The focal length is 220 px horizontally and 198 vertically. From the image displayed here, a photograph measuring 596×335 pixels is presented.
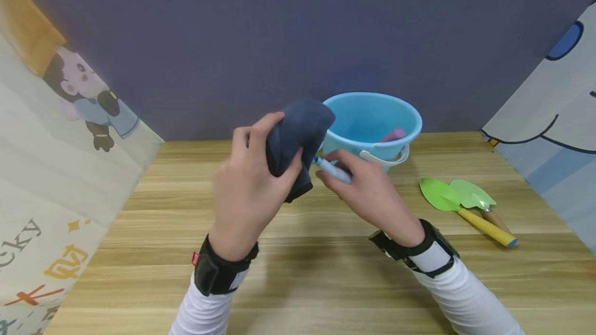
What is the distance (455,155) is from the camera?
637 mm

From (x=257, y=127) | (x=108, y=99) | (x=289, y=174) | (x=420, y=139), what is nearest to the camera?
(x=257, y=127)

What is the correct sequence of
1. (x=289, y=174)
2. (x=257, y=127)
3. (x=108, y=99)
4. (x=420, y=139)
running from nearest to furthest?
(x=257, y=127)
(x=289, y=174)
(x=108, y=99)
(x=420, y=139)

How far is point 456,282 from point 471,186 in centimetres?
36.4

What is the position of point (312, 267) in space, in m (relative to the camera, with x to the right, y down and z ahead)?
(0.028, 0.214, 0.428)

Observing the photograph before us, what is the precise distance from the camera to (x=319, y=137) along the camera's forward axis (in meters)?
0.26

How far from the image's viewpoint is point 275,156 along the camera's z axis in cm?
23.5

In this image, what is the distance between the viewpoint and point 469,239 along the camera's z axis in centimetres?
46.5

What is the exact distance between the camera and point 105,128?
0.51 meters

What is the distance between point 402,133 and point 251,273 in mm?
416

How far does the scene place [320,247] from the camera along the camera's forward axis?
46.0 cm

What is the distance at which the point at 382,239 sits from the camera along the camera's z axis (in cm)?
32.0

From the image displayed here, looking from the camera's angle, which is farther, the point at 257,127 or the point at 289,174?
the point at 289,174

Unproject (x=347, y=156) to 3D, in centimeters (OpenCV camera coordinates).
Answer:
(6.6, -1.6, 30.1)

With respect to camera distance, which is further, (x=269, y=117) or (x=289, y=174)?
(x=289, y=174)

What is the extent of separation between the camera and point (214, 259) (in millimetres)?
233

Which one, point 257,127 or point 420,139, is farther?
point 420,139

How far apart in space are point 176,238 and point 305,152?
1.291ft

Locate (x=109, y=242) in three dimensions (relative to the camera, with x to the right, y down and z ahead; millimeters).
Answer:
(-403, 178, 468)

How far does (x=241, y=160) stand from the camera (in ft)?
0.75

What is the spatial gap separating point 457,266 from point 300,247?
272mm

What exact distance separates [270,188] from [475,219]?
482 mm

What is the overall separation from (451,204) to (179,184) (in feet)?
2.22
